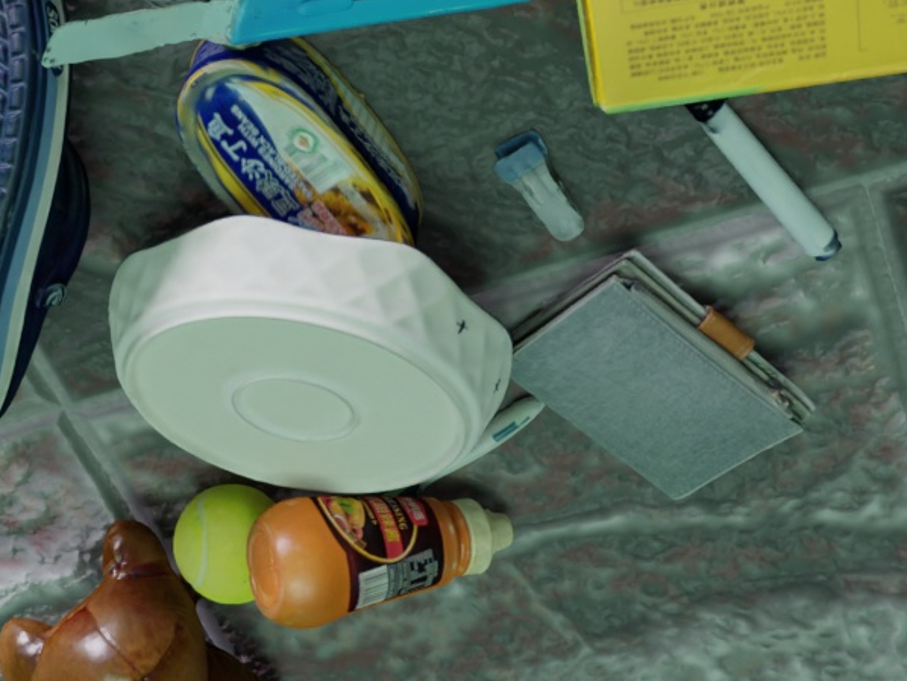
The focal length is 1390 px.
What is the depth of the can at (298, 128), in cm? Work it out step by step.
Endpoints: (183, 146), (399, 146)
Physical size ≈ 10.3 cm
Apparent size = 399 - 183 = 216 px
Depth = focal length · physical size / apparent size = 1390 · 10.3 / 216 = 66.3 cm
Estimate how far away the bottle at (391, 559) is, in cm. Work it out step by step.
Endpoints: (253, 598), (507, 516)
Physical size ≈ 14.3 cm
Apparent size = √((507 - 253)² + (598 - 516)²) = 267 px
Depth = focal length · physical size / apparent size = 1390 · 14.3 / 267 = 74.4 cm
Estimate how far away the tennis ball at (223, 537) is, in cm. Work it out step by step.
Endpoints: (224, 483), (224, 605)
Physical size ≈ 6.8 cm
Apparent size = 605 - 483 = 122 px
Depth = focal length · physical size / apparent size = 1390 · 6.8 / 122 = 77.5 cm
